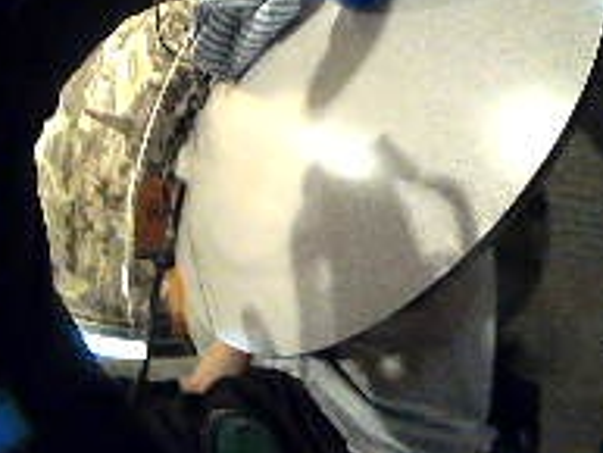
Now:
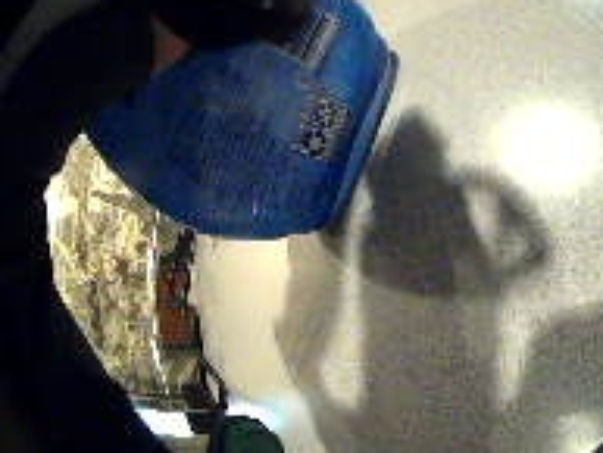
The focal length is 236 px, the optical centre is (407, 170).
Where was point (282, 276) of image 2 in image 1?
[315, 57]
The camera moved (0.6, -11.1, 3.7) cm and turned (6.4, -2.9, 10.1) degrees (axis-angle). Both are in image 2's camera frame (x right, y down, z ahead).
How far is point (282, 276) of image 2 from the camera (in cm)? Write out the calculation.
In image 1: (315, 57)
Lens distortion: too large to triangulate
Depth by eye: about 12.0 cm
